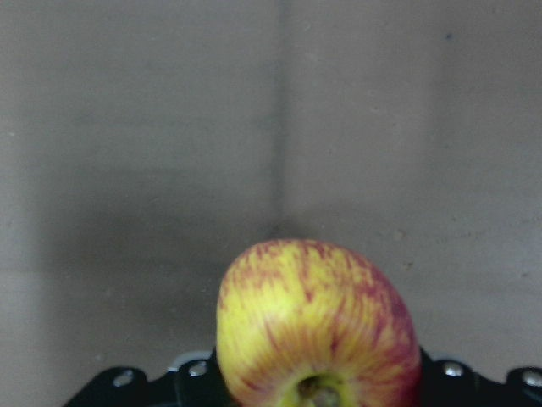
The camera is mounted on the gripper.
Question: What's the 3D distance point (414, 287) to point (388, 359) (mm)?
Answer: Close to 74mm.

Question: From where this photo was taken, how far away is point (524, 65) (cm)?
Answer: It's roughly 15.5cm from the lens.

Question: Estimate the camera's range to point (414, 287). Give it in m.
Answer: It's roughly 0.172m from the lens.

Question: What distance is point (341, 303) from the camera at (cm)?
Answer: I'd say 10.6cm.

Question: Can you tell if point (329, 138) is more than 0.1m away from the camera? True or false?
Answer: true

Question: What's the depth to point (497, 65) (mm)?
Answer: 155mm.

